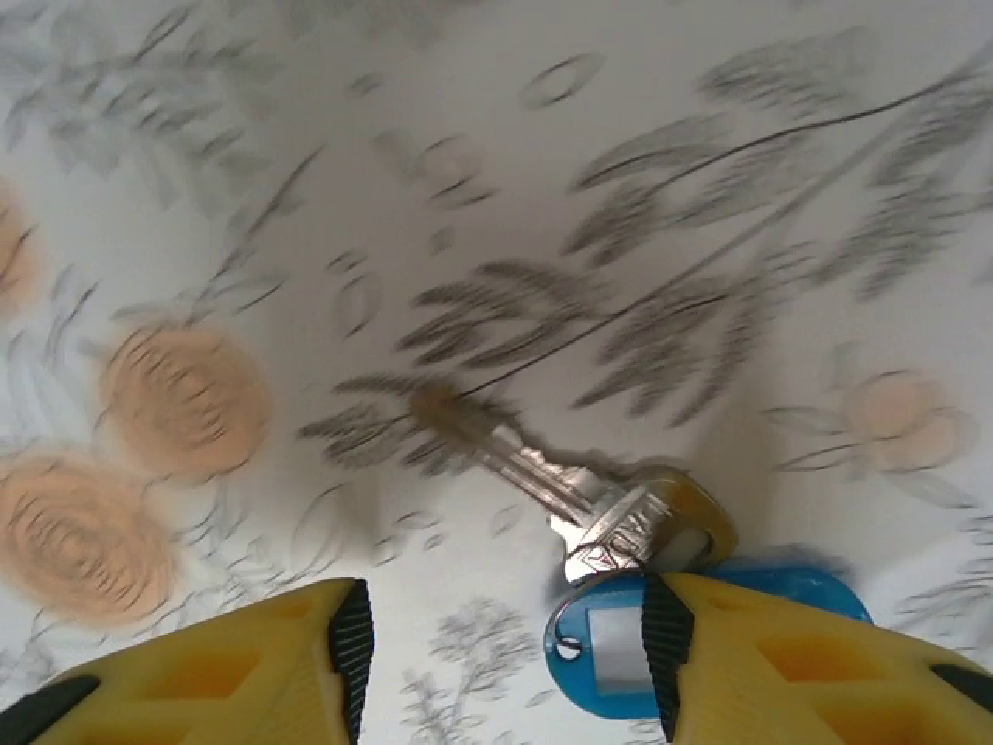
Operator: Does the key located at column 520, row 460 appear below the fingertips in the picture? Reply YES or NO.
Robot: NO
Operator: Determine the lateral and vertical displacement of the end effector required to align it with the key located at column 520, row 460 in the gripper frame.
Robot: right by 2 millimeters, up by 21 millimeters
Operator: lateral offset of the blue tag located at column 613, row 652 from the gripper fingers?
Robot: right by 17 millimeters
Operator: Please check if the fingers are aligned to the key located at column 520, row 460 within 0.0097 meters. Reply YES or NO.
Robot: NO
